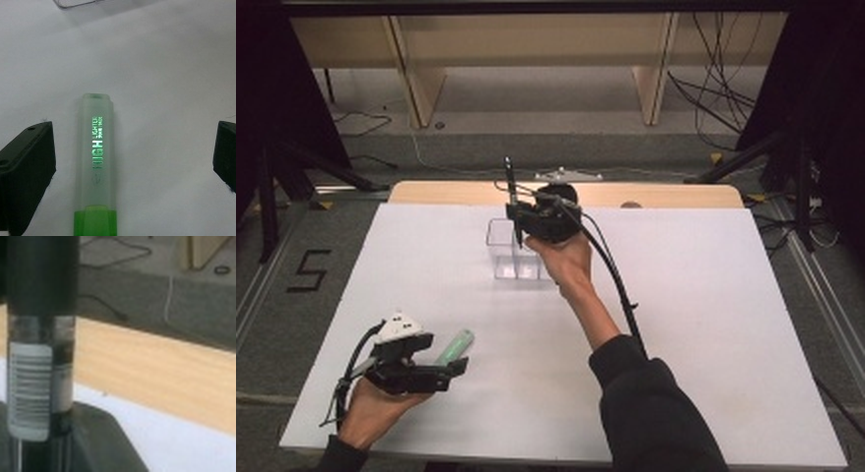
Q1. Under 6 inches from the camera, the black pen located at (43, 267)? Return a boolean.
A1. true

Q2. Not the pixel distance, the real one: how far is the black pen located at (43, 267) from point (79, 359)?
A2. 14.6 inches

Q3. From the viewpoint of this shot, is point (187, 458) under 6 inches away? Return a boolean.
A3. false

